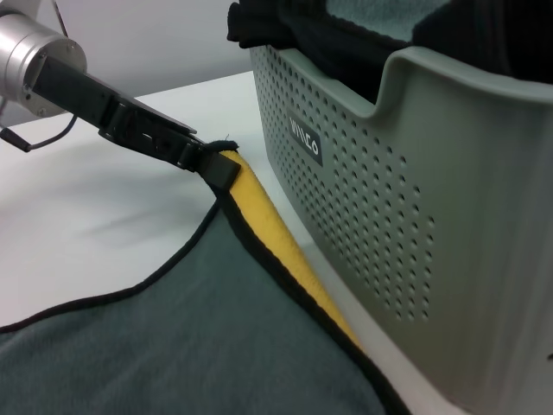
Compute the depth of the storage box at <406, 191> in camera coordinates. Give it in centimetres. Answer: 24.0 centimetres
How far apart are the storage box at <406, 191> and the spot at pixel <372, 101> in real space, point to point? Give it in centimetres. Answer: 4.9 centimetres
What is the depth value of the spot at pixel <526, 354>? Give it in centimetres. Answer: 22.4 centimetres
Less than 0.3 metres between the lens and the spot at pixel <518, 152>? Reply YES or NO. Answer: YES
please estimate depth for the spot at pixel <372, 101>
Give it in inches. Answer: 10.0 inches
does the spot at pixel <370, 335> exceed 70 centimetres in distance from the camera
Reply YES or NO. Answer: NO
